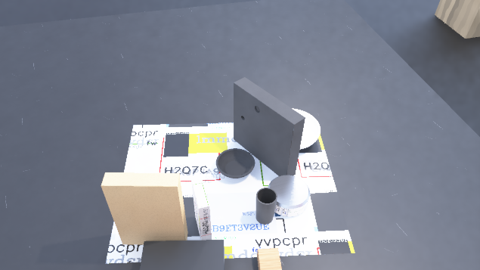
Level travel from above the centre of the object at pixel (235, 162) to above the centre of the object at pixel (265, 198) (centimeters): 14
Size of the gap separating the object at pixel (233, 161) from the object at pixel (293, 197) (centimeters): 5
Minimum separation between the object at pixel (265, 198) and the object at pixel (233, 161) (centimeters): 8
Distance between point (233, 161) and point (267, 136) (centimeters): 11
